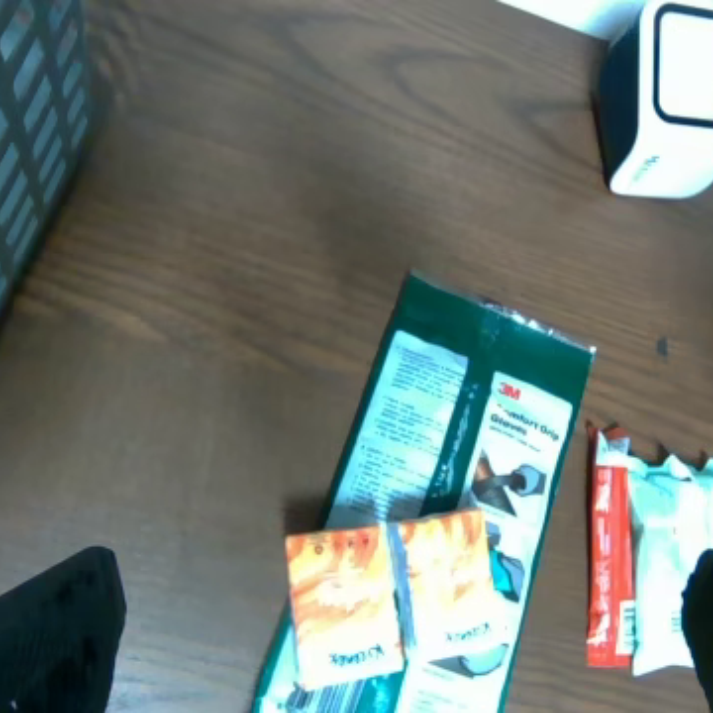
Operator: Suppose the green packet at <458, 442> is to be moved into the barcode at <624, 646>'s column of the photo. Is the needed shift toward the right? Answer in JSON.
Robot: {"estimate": "yes"}
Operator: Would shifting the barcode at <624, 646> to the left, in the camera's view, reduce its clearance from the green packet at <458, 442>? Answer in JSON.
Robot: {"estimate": "yes"}
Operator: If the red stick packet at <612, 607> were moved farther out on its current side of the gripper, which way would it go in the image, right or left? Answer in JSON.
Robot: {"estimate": "right"}
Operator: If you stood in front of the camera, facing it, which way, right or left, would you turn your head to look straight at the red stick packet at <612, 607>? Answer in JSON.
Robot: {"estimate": "left"}
